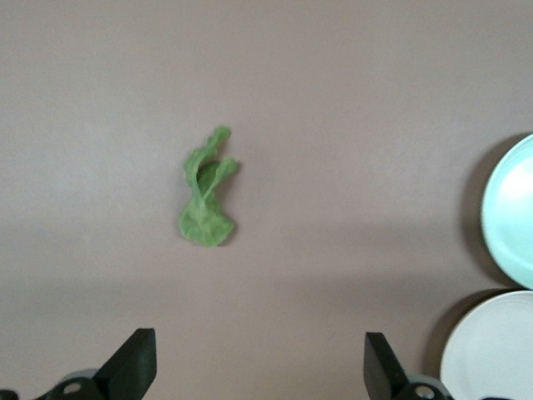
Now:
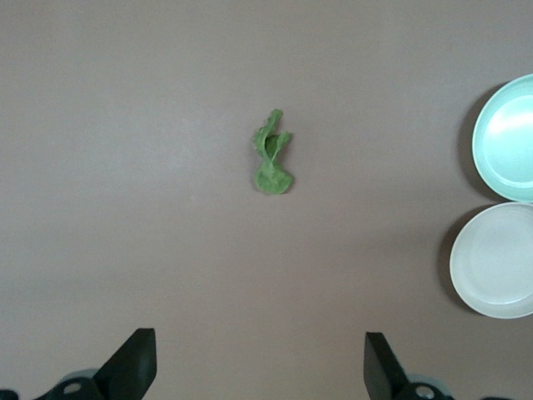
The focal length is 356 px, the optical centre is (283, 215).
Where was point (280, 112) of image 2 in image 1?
[227, 130]
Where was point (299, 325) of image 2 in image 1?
out of view
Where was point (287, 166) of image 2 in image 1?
[228, 207]
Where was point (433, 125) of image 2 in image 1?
[433, 176]
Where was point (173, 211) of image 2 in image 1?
[53, 254]
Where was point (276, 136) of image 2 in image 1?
[216, 164]
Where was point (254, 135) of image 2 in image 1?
[185, 158]
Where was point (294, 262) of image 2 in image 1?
[224, 345]
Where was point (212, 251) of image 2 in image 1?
[106, 318]
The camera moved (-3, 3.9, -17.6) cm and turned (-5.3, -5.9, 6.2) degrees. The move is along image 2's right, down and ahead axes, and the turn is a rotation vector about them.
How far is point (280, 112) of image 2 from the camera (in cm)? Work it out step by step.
Same point in image 1: (227, 130)
Lens distortion: small
With the camera's turn undone = (227, 130) rotated by (5.3, 5.9, -6.2) degrees = (252, 100)
Disparity in x = 252 - 280 = -28 px
Pixels from centre = 252 - 283 = -31 px
Depth = (focal length * move right - pixels from centre * move ahead) / disparity = (356 * (-3) - (-31) * (-17.6)) / (-28) = (-1068 - 545.6) / (-28) = -1613.6 / (-28) = 57.6 cm
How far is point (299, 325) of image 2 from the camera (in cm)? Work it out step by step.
Same point in image 1: out of view, so can't triangulate
Estimated depth: about 63.8 cm
